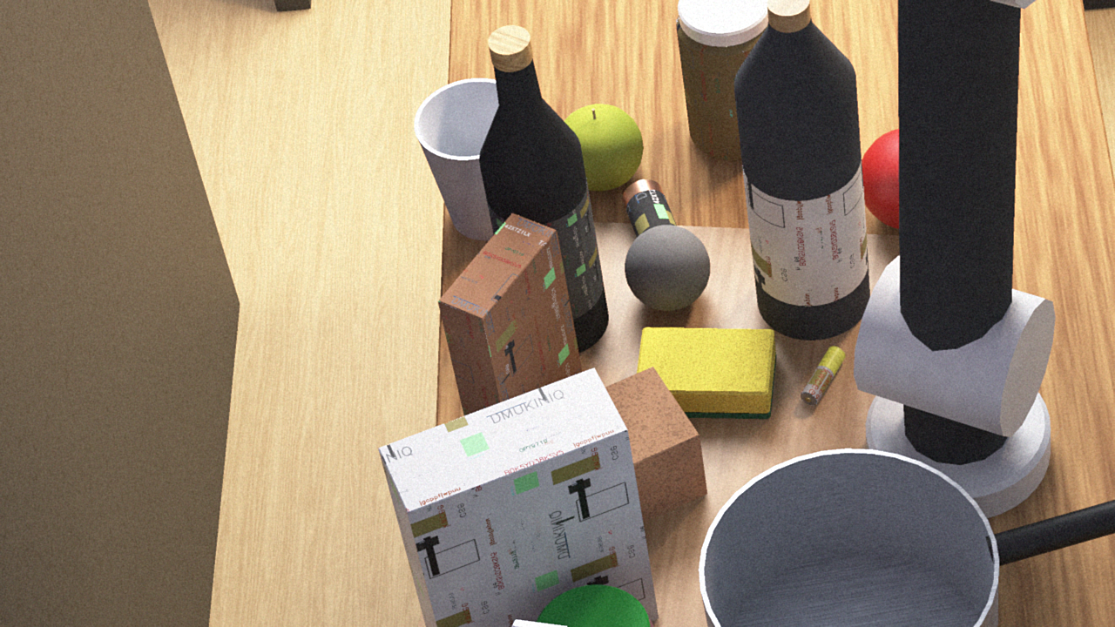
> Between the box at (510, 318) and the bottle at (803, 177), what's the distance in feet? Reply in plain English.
roughly 0.8 ft
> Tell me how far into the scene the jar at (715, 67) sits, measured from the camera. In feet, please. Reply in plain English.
Roughly 7.5 ft from the viewpoint.
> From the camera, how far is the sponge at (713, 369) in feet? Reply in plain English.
Approximately 7.2 ft.
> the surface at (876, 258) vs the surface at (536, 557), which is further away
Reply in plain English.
The surface at (876, 258) is the more distant one.
